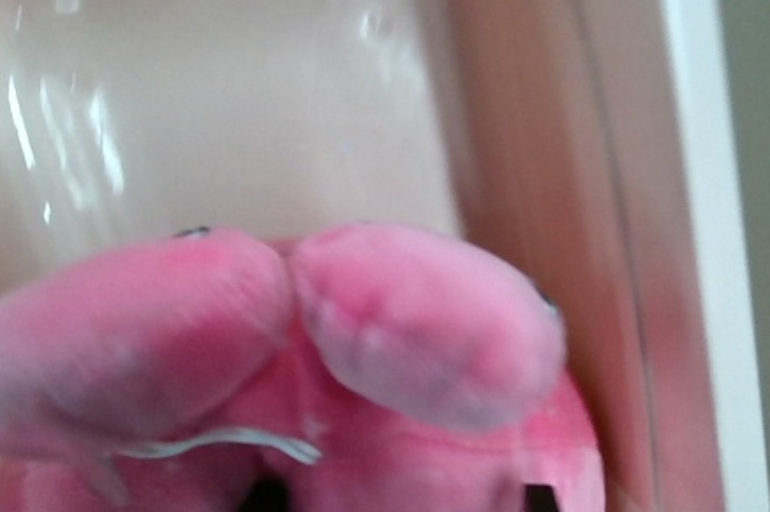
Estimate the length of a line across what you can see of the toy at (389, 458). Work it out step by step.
True size ≈ 13.6 cm
Opposite edges: (6, 458), (599, 458)
Size in the image = 599 - 6 = 593 px
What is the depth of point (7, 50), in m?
0.24
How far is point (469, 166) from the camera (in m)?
0.27
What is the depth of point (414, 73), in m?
0.27
